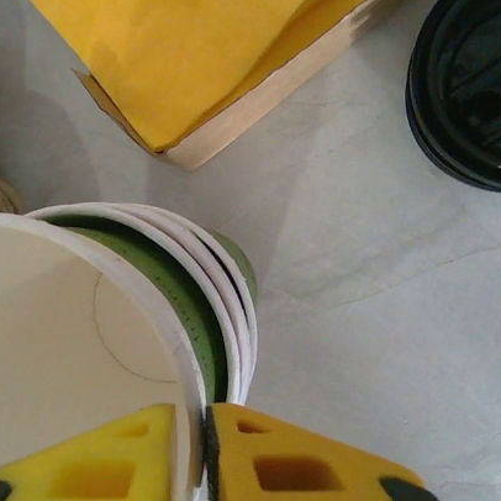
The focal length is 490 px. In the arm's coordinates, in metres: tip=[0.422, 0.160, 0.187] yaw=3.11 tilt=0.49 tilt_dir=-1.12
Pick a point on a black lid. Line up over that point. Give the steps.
Black lid: at (496, 78)
Where the gripper would land: (218, 388)
Error right in the image ≈ 0.093 m
Error up in the image ≈ 0.096 m
Image right, in the arm's axes = (cos(yaw), sin(yaw)) = (cos(3.11), sin(3.11)) = (-1.000, 0.032)
Image up, in the arm's axes = (-sin(yaw), cos(yaw)) = (-0.032, -1.000)
Move = error right × image right + error up × image up = 0.093 × (-1.000, 0.032) + 0.096 × (-0.032, -1.000) = (-0.096, -0.093) m
Target = tip + move = (0.422, 0.160) + (-0.096, -0.093) = (0.326, 0.067) m
Distance to move = √((-0.096)² + (-0.093)²) = 0.134 m
Lined up before moving (within 0.02 m)? 0.134 ≥ 0.02, so no
